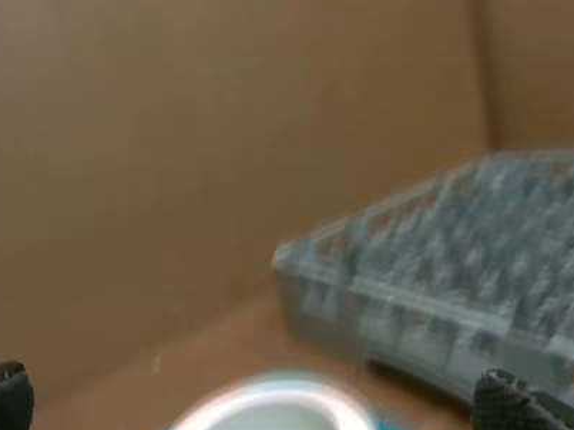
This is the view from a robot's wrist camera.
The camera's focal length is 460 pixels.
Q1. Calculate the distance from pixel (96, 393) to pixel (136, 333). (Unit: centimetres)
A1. About 10.7cm apart.

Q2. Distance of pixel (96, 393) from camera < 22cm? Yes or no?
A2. No.

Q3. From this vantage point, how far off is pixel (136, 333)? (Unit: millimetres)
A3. 633mm from the camera.

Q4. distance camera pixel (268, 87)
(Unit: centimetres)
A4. About 70.9cm.

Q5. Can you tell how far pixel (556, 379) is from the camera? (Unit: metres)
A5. It's about 0.316m away.

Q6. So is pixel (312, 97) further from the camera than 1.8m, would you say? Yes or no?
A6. No.

